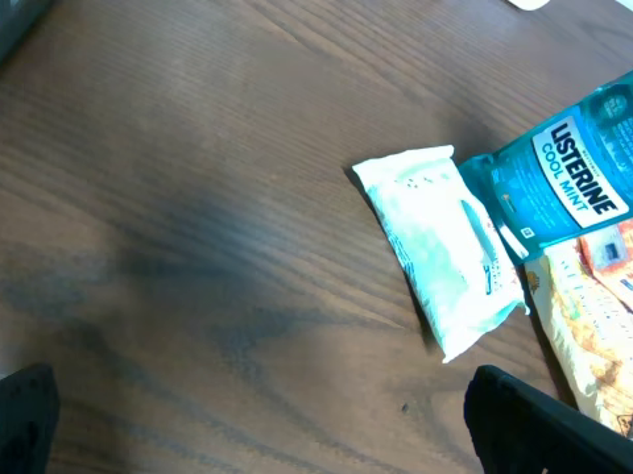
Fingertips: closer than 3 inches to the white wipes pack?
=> No
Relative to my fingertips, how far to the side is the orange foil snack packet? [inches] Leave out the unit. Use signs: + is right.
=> 9.9
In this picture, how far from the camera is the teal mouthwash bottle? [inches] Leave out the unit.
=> 8.8
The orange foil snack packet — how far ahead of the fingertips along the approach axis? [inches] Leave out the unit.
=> 7.5
